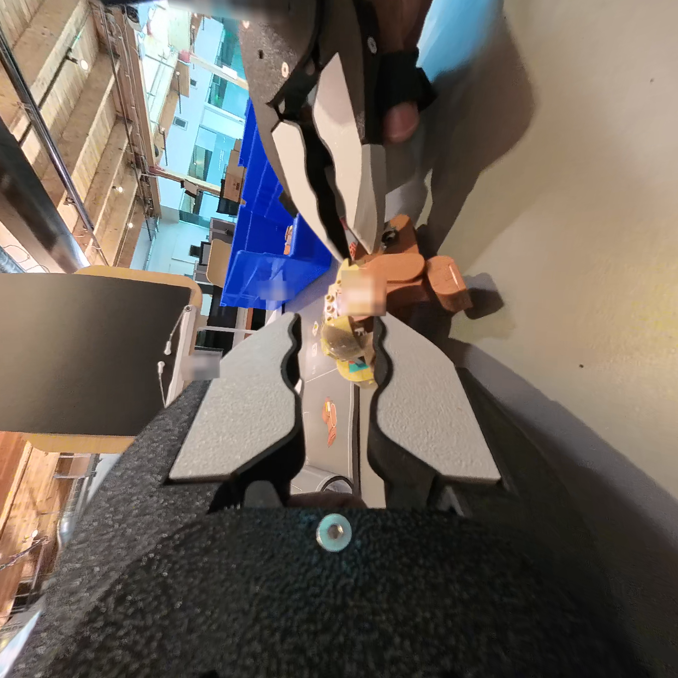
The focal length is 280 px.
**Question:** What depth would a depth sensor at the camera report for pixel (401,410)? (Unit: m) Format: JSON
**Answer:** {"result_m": 0.077}

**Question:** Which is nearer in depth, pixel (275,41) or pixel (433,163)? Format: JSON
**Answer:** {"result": "pixel (275,41)"}

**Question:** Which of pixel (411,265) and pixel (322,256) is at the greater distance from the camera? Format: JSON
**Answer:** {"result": "pixel (322,256)"}

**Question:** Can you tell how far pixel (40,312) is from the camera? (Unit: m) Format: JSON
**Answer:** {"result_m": 0.525}

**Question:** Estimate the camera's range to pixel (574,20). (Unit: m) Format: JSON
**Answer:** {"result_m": 0.118}

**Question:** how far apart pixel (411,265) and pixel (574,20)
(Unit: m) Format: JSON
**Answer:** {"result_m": 0.117}

